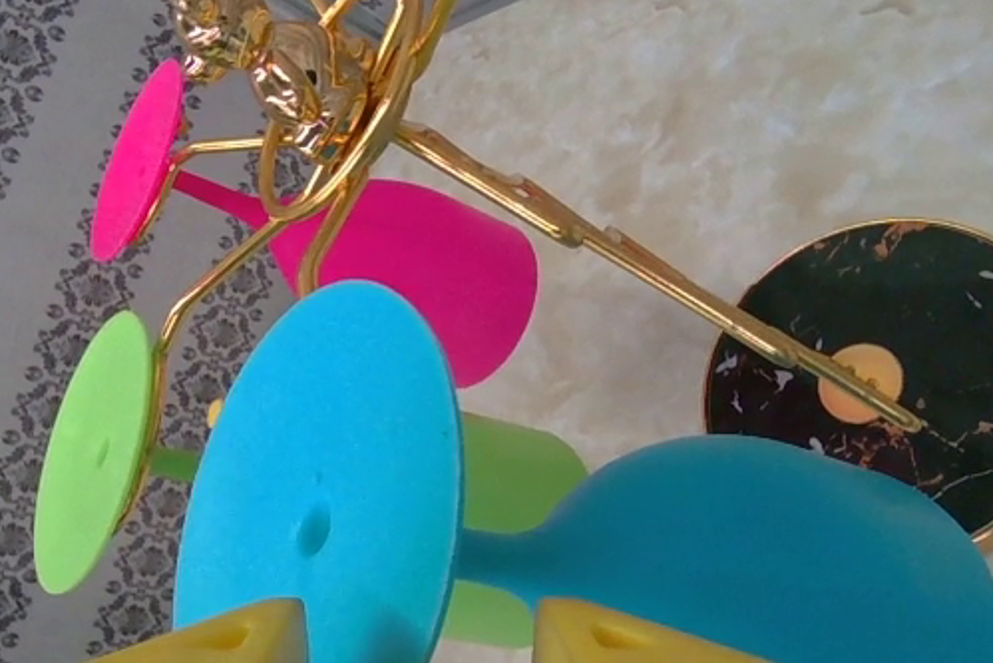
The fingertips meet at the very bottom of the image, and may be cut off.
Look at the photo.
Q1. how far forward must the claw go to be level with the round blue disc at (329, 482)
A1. Approx. 2.4 cm.

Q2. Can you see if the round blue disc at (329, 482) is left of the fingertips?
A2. Yes.

